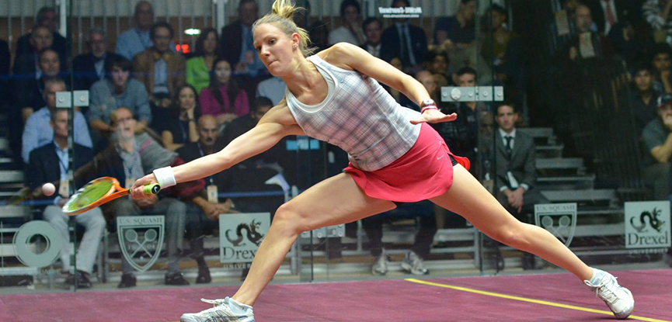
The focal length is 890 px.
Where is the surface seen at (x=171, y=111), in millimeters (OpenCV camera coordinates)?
(-1294, -391, 7016)

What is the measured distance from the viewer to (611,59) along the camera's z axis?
7668mm

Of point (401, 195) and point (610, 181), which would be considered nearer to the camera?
point (401, 195)

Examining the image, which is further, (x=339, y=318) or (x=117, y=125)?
(x=117, y=125)

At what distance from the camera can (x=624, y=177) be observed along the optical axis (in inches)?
304

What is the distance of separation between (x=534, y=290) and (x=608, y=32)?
2678 mm

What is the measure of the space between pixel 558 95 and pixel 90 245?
13.1 feet

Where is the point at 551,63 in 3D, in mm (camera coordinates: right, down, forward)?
(1814, -822, 7500)

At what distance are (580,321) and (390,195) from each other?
1.18 meters

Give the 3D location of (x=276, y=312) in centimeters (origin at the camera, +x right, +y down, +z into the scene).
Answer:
(-36, 90, 531)

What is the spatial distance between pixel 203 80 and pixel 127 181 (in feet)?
3.23

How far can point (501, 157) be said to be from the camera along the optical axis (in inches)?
291

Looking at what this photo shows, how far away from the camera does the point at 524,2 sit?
7.42 m

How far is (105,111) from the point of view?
6.91 meters

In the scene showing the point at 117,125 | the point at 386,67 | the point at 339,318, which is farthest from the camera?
the point at 117,125

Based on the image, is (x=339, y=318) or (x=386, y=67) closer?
(x=386, y=67)

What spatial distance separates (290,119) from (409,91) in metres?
0.60

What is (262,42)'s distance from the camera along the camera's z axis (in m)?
4.06

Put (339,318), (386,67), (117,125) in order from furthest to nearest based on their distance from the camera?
(117,125) → (339,318) → (386,67)

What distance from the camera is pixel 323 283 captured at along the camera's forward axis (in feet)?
23.0

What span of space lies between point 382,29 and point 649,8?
2390 millimetres

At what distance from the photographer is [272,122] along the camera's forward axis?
4164 mm

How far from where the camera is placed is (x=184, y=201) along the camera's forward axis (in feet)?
23.1
